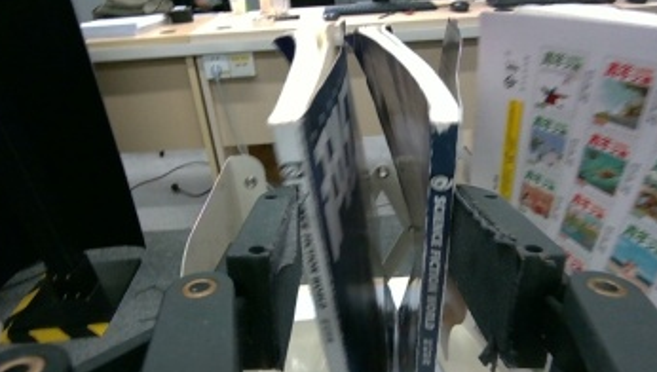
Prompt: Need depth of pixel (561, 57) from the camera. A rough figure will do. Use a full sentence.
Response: Pixel (561, 57) has a depth from the camera of 21 cm.

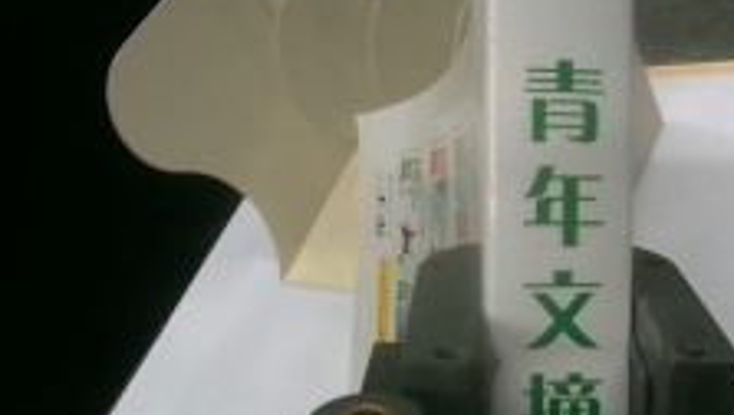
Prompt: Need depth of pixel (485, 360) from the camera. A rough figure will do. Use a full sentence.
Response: Pixel (485, 360) has a depth from the camera of 9 cm.

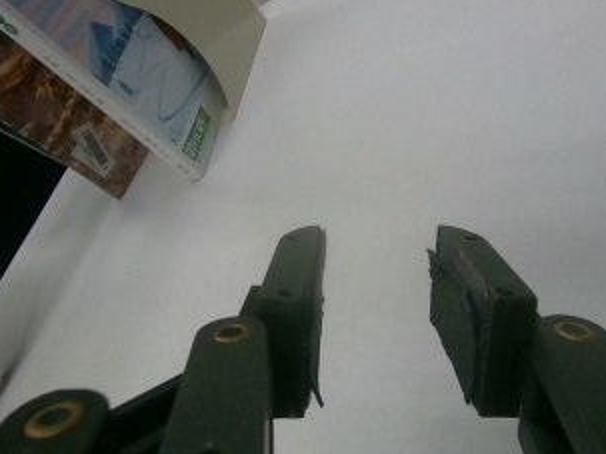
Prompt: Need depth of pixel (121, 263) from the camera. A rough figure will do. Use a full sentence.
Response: Pixel (121, 263) has a depth from the camera of 36 cm.

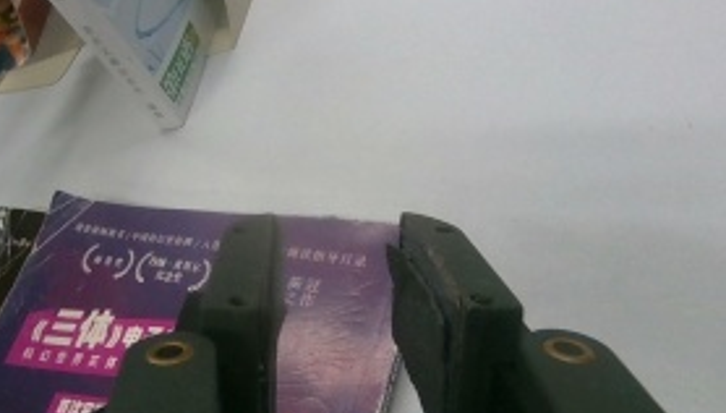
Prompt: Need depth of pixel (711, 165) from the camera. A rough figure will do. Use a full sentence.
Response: Pixel (711, 165) has a depth from the camera of 18 cm.

